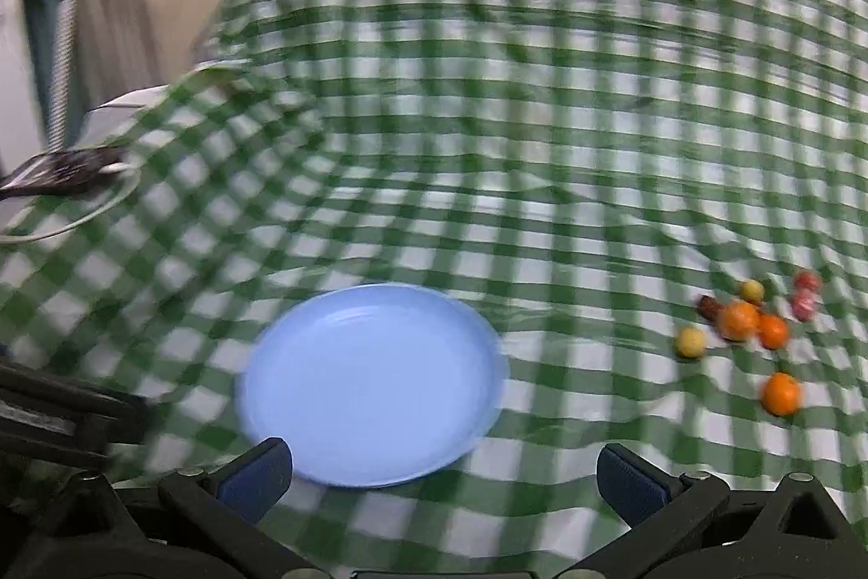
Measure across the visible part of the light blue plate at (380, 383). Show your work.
Real span ≈ 20.1 cm
Edge pixels: (240, 385), (504, 385)
Span in pixels = 504 - 240 = 264 px
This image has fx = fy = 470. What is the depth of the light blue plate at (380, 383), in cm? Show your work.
Depth = focal length × real span / span in pixels = 470 × 20.1 / 264 = 35.8 cm
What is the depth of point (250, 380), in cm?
34.2
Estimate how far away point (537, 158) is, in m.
0.595
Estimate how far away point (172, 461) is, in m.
0.297
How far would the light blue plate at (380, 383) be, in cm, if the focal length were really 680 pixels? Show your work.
Depth = focal length × real span / span in pixels = 680 × 20.1 / 264 = 51.8 cm
